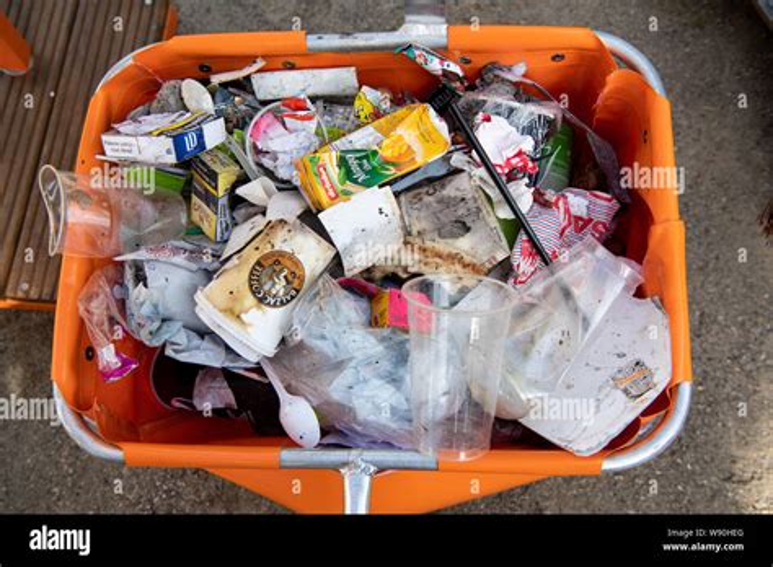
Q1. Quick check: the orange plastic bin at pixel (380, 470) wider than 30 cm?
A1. yes

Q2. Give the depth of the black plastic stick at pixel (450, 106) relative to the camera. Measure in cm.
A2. The camera is 102.0 cm from the black plastic stick at pixel (450, 106).

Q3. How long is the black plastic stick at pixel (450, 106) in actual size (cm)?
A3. Roughly 17.2 cm at its longest.

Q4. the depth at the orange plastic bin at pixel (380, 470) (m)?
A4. The orange plastic bin at pixel (380, 470) sits about 0.939 m away.

